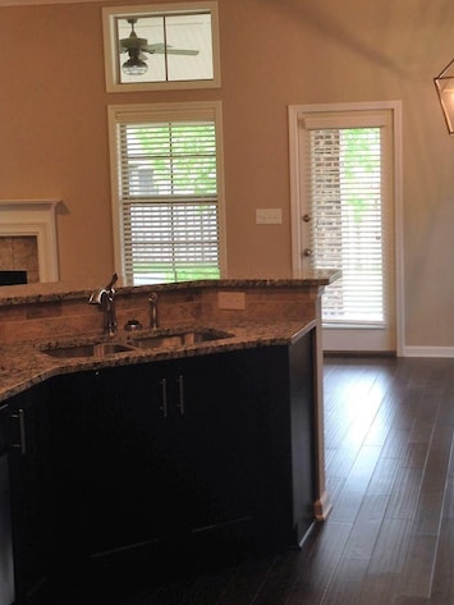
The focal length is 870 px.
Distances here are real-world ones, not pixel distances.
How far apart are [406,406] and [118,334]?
2.63m

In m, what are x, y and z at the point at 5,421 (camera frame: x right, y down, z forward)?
(-0.69, 0.37, 2.77)

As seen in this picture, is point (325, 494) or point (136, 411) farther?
point (325, 494)

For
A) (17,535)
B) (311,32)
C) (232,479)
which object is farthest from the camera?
(311,32)

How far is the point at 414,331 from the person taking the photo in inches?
281

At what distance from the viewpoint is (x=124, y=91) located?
7316 mm

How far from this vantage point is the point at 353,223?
7.15m

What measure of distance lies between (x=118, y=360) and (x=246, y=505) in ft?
2.69

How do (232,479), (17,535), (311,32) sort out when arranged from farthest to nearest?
1. (311,32)
2. (232,479)
3. (17,535)

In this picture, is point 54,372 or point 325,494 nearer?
point 54,372

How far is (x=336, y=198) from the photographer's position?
715 cm

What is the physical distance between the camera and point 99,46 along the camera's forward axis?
7319mm

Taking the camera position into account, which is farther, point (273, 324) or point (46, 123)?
point (46, 123)

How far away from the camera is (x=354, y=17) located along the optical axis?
687 centimetres

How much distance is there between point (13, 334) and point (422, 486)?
2056mm

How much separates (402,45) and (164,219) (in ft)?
7.94

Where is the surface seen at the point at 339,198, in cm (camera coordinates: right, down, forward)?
(93, -86, 715)

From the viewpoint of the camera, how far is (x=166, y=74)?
7310 mm

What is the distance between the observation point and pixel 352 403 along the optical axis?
5.78 m

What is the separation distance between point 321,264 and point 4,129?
9.68ft

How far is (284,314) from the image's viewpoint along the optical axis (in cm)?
388

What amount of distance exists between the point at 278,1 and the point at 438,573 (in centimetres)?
509

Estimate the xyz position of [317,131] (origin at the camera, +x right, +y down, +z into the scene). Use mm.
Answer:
(746, -1406, 7111)
